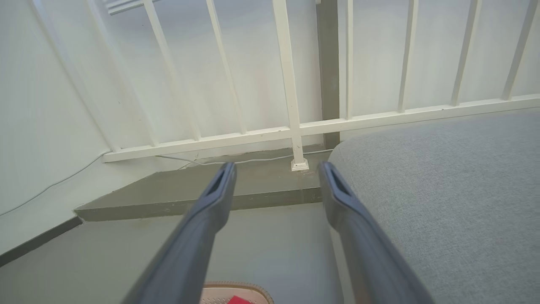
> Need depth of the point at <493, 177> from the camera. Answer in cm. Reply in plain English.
Along the camera's viewing axis, the point at <493, 177> is 27.6 centimeters out.
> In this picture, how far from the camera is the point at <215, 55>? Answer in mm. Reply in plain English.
From where the picture was taken, the point at <215, 55> is about 912 millimeters away.
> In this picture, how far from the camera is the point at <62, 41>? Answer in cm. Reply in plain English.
The distance from the camera to the point at <62, 41> is 70.0 centimeters.
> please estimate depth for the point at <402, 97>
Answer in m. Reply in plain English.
The depth of the point at <402, 97> is 0.723 meters.
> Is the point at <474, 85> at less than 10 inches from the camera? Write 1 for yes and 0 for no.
0
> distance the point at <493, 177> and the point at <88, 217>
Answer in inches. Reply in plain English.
From the point at <493, 177> to the point at <88, 217> it is 52.2 inches.
